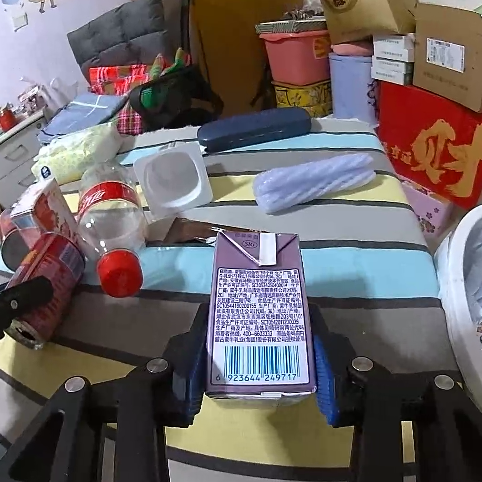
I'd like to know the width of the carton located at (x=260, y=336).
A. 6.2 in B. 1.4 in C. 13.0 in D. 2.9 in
B
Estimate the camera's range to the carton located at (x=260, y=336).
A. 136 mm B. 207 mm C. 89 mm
C
